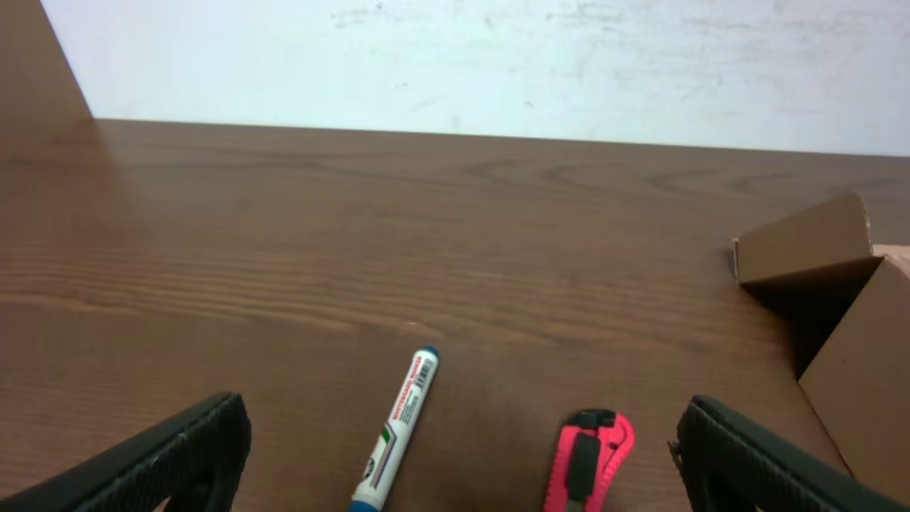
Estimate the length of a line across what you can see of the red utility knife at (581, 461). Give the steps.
True span ≈ 3.2 cm
Edges: (554, 455), (618, 470)
Apparent span = √((618 − 554)² + (470 − 455)²) = 66 px
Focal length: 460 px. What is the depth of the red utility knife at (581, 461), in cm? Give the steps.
Depth = focal length × true span ÷ apparent span = 460 × 3.2 ÷ 66 = 22.3 cm
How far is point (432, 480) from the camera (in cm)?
23.5
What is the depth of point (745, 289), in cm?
35.7
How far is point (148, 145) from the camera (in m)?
0.561
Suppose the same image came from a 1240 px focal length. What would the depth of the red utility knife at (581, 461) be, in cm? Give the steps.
Depth = focal length × true span ÷ apparent span = 1240 × 3.2 ÷ 66 = 60.1 cm
